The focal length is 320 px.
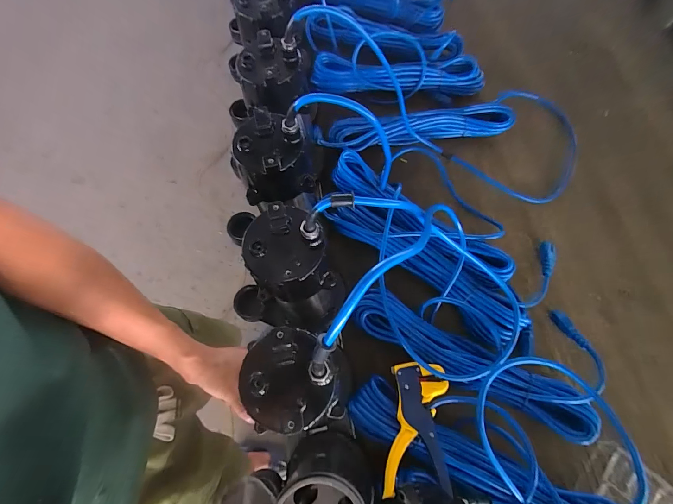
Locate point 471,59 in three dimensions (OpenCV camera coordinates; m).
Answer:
(0.280, -0.398, 0.671)

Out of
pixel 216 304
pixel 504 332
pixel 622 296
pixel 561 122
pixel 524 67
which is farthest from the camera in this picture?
pixel 216 304

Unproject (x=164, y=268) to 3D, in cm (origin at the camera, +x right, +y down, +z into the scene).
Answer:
(-77.7, 7.7, 146.7)

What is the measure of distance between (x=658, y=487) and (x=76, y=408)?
2.305 ft

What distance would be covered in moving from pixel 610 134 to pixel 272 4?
0.667 meters

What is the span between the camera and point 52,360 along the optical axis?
301 millimetres

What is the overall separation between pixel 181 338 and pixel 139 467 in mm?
151

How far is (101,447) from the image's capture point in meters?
0.324

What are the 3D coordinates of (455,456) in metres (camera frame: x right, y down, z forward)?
(0.155, 0.266, 0.422)

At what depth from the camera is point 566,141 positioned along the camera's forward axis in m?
0.607

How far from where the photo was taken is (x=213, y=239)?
59.10 inches

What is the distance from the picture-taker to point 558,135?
24.08 inches

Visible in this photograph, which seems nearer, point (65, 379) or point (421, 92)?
point (65, 379)

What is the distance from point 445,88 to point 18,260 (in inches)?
29.37

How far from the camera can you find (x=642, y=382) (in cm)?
51.0

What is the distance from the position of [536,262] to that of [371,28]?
613mm

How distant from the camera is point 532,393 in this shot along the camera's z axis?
1.467 feet

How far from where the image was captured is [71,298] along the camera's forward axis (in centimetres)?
35.0

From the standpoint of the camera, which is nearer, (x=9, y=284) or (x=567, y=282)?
(x=9, y=284)

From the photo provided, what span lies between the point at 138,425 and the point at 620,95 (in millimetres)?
1196

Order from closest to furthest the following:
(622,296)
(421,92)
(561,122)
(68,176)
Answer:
1. (622,296)
2. (561,122)
3. (421,92)
4. (68,176)

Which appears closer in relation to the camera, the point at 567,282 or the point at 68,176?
the point at 567,282

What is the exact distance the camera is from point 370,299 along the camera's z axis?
496 mm
